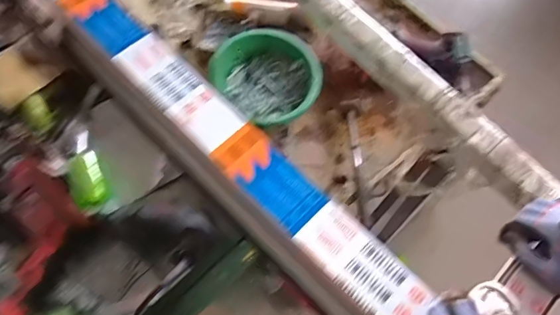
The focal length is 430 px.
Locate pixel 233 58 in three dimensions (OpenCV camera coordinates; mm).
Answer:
(-97, -209, 906)

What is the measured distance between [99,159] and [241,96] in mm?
313

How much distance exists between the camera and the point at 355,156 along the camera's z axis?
0.878 m

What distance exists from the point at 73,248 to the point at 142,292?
0.136 meters

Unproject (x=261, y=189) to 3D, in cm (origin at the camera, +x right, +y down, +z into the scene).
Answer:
(-2.4, 3.9, 53.8)

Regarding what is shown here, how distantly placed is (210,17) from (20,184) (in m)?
0.553

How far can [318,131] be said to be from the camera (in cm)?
89.9

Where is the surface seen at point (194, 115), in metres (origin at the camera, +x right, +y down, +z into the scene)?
(-0.116, -0.056, 0.582)

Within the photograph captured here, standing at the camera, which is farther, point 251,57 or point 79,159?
point 251,57

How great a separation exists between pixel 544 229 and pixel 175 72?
0.509 meters

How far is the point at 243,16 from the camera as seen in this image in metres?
1.008

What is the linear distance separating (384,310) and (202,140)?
0.305 m

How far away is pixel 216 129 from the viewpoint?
57.5 centimetres

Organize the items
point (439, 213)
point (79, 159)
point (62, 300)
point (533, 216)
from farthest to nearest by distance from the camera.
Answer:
point (439, 213) → point (79, 159) → point (62, 300) → point (533, 216)

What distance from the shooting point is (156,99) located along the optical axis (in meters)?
0.599

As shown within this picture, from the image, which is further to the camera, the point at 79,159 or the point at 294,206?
the point at 79,159

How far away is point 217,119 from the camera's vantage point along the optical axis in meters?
0.579

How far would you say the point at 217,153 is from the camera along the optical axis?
560 millimetres

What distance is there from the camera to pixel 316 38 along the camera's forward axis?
1013 millimetres

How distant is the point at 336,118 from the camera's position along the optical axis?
943 millimetres

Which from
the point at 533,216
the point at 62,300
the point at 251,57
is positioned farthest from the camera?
the point at 251,57

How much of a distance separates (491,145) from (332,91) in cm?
43.9

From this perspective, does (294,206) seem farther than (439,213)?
No
